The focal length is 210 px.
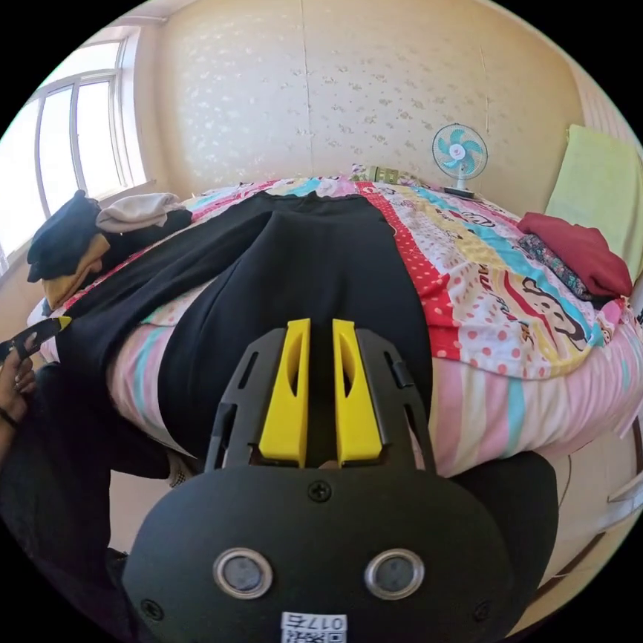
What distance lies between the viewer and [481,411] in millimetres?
112

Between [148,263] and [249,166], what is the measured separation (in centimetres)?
140.4

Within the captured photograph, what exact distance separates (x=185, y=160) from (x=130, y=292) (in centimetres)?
174.4

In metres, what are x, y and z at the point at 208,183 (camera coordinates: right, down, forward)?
(-0.886, -1.107, 1.298)

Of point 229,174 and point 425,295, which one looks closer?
point 425,295

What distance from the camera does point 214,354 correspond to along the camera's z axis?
5.67 inches

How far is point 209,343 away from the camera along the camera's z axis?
0.15m

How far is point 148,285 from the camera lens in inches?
8.57

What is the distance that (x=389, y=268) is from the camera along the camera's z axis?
21.2 cm

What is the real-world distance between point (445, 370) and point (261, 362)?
123mm

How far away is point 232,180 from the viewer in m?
1.29

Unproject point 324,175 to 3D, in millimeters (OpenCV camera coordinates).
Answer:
(28, -998, 1234)

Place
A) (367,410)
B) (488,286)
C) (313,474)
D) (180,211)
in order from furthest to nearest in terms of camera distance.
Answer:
(180,211) > (488,286) > (367,410) > (313,474)

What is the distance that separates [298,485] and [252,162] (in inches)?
67.86

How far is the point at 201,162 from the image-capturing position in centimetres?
118.2

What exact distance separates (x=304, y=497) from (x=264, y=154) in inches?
66.68

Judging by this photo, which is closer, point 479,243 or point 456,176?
point 479,243

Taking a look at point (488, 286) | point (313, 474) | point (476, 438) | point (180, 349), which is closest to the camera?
point (313, 474)

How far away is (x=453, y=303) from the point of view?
0.549ft

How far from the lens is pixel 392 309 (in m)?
0.17

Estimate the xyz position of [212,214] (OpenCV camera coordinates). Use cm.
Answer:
(-35.8, -35.9, 58.5)

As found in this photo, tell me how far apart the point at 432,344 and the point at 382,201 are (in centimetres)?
60.2

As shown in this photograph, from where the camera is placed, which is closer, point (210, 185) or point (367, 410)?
point (367, 410)
